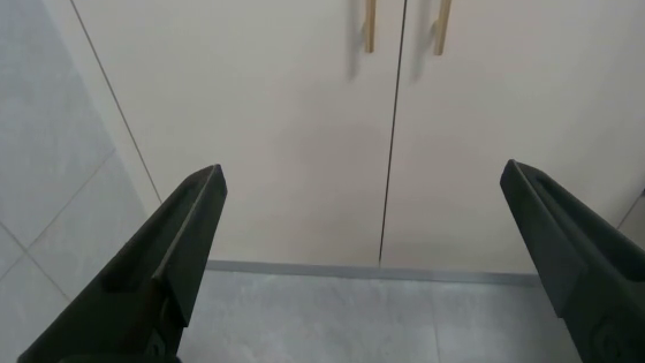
Operator: Where along the depth axis is the spot at (75,241), counting from the camera?
Robot: 51.6 cm.
Operator: the camera and the double cabinet doors near (396,153) more than 27 cm apart? (yes/no)
Robot: Yes.
Operator: Could you estimate how far the spot at (290,148) is from the camera?
Robot: 54.7 cm.
Operator: Depth of the spot at (358,134) from the viewer?
Robot: 51.9 cm.
Operator: The spot at (290,148) and the spot at (75,241): distance?
Robot: 32.1 cm.
Operator: What's the spatial distance between the double cabinet doors near (396,153) and the spot at (71,143)?
Robot: 43.8 cm.
